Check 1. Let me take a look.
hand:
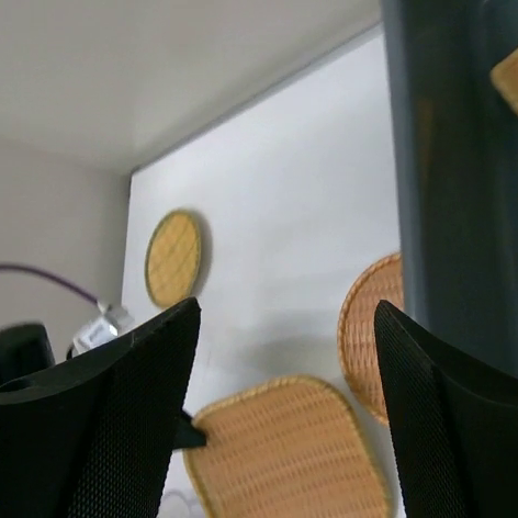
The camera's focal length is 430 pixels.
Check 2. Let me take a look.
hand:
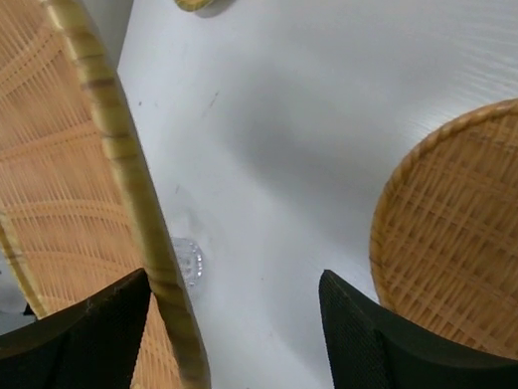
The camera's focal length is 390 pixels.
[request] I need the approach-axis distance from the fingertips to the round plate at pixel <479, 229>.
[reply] 7.4 cm
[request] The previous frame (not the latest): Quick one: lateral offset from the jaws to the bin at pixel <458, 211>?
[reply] 12.6 cm to the right
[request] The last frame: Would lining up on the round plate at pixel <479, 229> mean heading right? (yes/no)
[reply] yes
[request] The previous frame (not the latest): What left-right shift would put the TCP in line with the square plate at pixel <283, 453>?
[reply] 1.5 cm to the left
